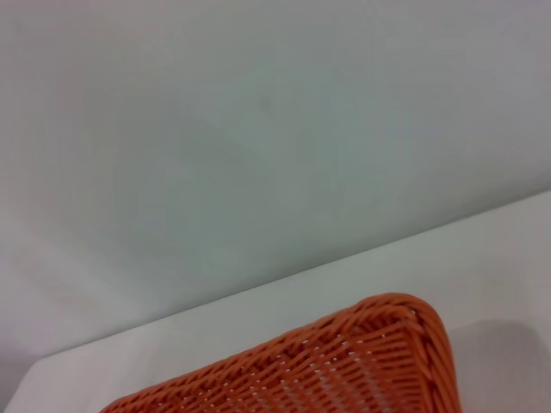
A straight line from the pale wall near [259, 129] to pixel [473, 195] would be 16.5 centimeters long.
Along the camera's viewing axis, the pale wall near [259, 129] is 37.5 centimeters out.
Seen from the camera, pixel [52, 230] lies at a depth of 50.7 centimeters.
